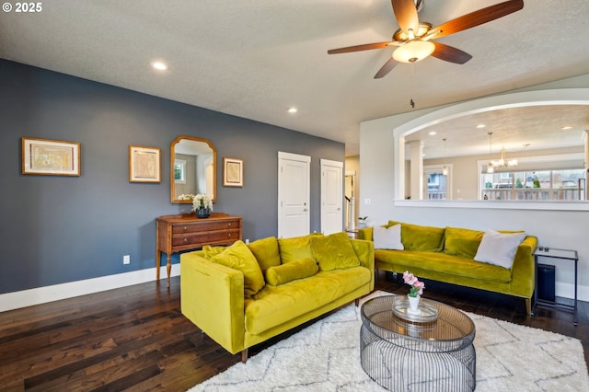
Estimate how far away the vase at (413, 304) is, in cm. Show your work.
Edges: (417, 294), (417, 314)
Real span ≈ 14.6 cm
Span in pixels = 314 - 294 = 20 px
Focal length ≈ 280 px
Distance = focal length * real span / span in pixels = 280 * 14.6 / 20 = 204.4 cm
